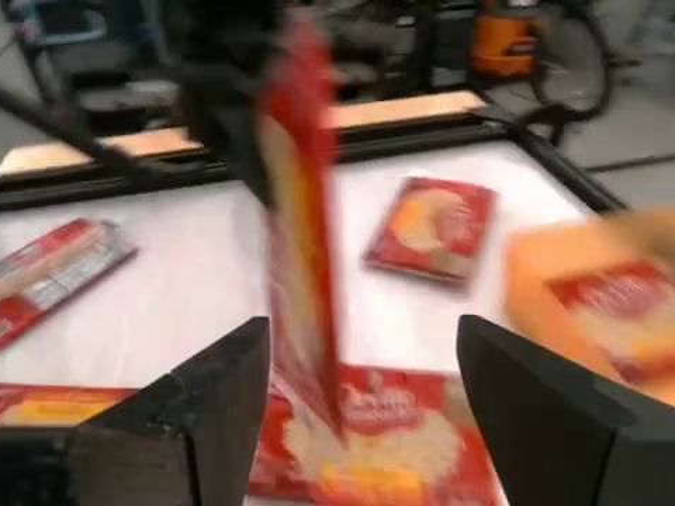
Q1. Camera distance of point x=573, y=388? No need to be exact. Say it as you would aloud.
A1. three inches

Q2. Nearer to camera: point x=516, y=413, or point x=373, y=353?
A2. point x=516, y=413

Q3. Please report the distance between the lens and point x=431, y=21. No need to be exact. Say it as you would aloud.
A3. one hundred four inches

